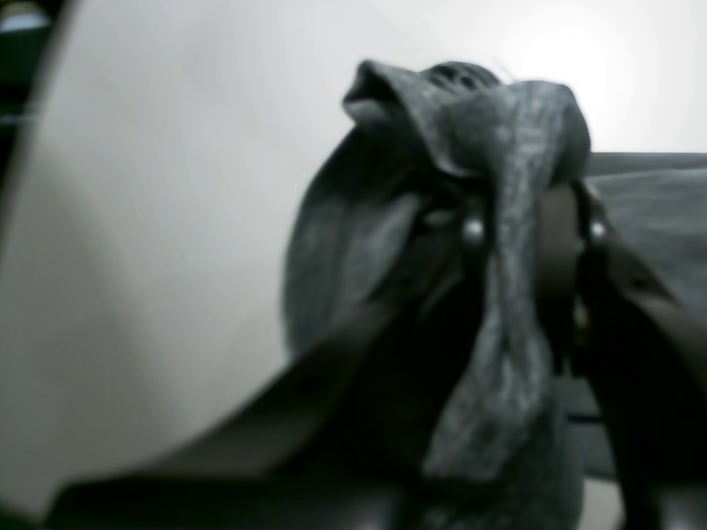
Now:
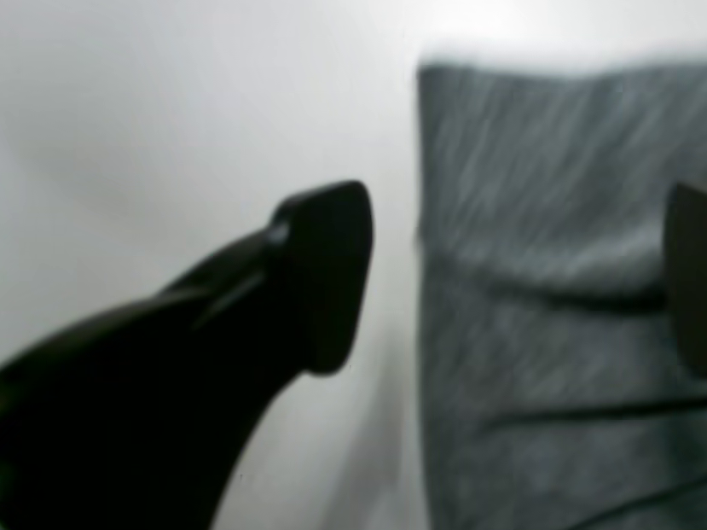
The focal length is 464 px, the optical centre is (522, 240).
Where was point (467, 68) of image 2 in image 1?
[624, 161]
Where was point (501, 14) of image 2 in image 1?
[651, 125]
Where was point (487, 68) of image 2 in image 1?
[638, 162]
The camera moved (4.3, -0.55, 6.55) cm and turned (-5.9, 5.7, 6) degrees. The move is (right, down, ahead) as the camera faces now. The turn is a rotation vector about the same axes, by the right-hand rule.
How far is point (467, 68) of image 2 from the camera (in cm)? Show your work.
Same point in image 1: (624, 161)
Lens distortion: small
Corrected for the turn = (624, 161) rotated by (5.9, -5.7, -6) degrees = (567, 105)
Parallax in x = 567 - 467 = 100 px
Pixels from centre = 567 - 522 = 45 px
Depth = (focal length × move right - pixels from centre × move ahead) / parallax = (464 × 4.3 - 45 × 6.55) / 100 = (1995.2 - 294.75) / 100 = 1700.45 / 100 = 17.0 cm
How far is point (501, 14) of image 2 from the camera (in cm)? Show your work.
Same point in image 1: (651, 125)
Lens distortion: small
Corrected for the turn = (651, 125) rotated by (5.9, -5.7, -6) degrees = (591, 65)
Parallax in x = 591 - 501 = 90 px
Pixels from centre = 591 - 522 = 69 px
Depth = (focal length × move right - pixels from centre × move ahead) / parallax = (464 × 4.3 - 69 × 6.55) / 90 = (1995.2 - 451.95) / 90 = 1543.25 / 90 = 17.1 cm
